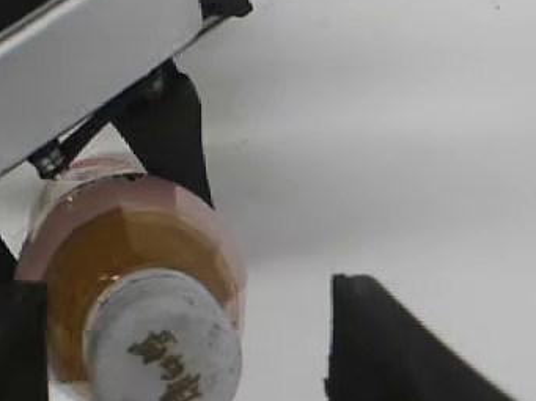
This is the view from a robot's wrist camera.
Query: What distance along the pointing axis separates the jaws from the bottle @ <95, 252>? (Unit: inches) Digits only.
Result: 1.3
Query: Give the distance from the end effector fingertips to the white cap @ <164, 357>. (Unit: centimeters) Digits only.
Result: 0.6
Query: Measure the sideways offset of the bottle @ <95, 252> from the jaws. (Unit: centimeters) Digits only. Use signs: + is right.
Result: -1.9
